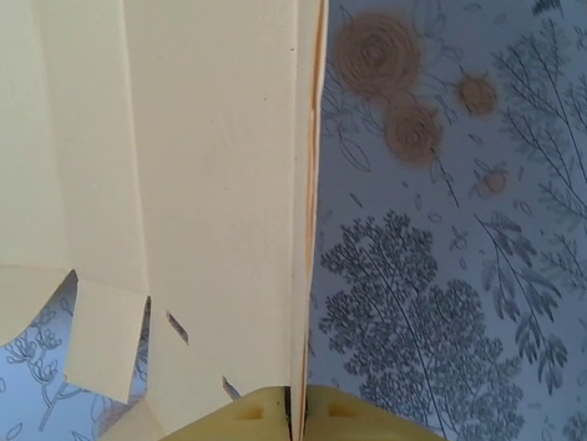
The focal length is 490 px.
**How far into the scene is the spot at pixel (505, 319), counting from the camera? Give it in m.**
0.261m.

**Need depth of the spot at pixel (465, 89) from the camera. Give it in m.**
0.246m.

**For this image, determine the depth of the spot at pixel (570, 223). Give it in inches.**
10.3in.

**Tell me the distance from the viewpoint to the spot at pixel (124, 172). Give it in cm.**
17.9cm.

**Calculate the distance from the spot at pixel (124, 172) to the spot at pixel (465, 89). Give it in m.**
0.171m.

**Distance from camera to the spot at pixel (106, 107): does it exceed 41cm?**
No.

